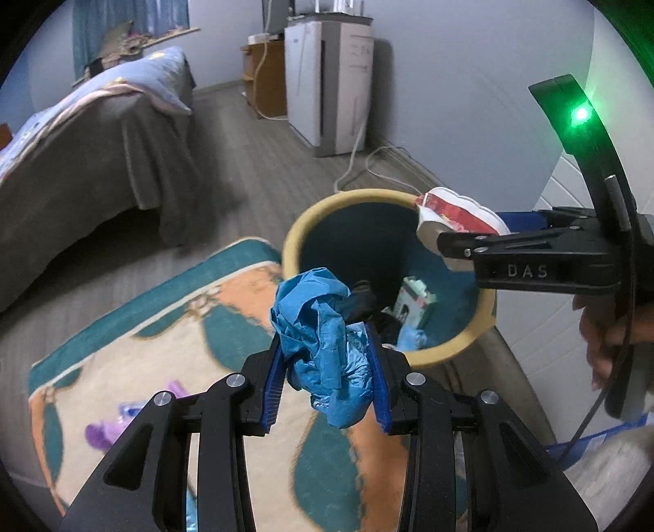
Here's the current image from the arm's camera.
Depth of the crumpled blue plastic wad seen at [322, 348] from the viewer?
Answer:
Approx. 8.7 centimeters.
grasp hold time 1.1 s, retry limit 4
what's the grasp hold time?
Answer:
The grasp hold time is 1.1 s.
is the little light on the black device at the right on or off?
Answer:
on, glowing green
closer to camera: the round bin seen at [298, 228] or the small carton seen at [413, 303]?
Answer:
The round bin.
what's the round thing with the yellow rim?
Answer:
a trash bin
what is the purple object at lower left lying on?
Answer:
the patterned rug
Work out how far the spot at [310, 345] is from the camera's viewpoint.
Answer:
Approx. 9.4 centimeters.
